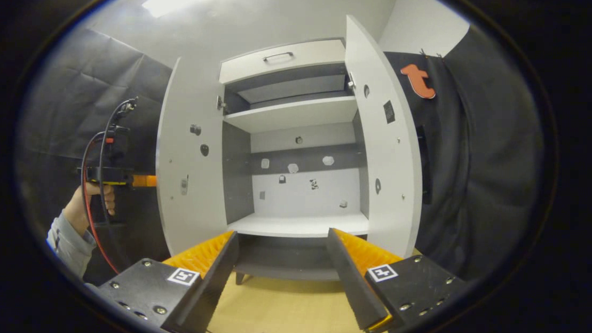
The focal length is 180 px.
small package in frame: no
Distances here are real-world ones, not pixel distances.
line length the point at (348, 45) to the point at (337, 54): 15.1 centimetres
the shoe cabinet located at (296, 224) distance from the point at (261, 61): 74.9 centimetres
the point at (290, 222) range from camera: 66.7 centimetres
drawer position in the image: (282, 59)
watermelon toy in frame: no
